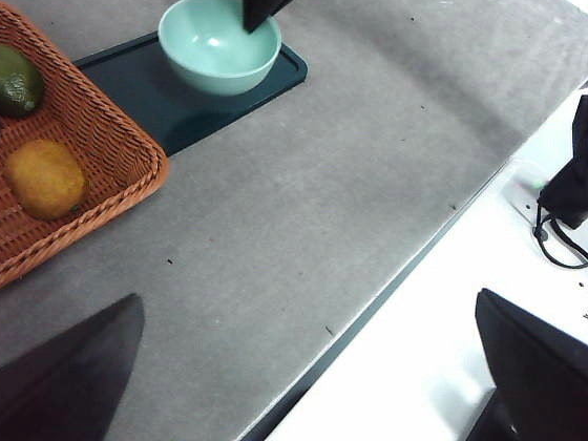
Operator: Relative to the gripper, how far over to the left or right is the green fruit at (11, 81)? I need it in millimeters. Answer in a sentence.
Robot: The side offset from the fingertips to the green fruit at (11, 81) works out to 277 millimeters to the left.
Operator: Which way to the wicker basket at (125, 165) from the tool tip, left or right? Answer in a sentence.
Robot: To center on the wicker basket at (125, 165), the arm must translate left.
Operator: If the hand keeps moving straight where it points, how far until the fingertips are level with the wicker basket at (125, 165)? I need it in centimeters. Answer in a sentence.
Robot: The approach depth from the fingertips to the wicker basket at (125, 165) is about 31.9 centimeters.
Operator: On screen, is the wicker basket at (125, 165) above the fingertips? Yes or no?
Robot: Yes.
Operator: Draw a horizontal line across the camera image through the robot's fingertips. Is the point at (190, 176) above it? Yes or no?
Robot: Yes.
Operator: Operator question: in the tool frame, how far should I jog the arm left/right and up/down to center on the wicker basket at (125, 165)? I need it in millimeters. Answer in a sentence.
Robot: Aligning the claw with the wicker basket at (125, 165) in the end effector's frame takes 174 millimeters to the left and 63 millimeters down.
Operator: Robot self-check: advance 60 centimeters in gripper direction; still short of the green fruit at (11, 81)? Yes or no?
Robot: No
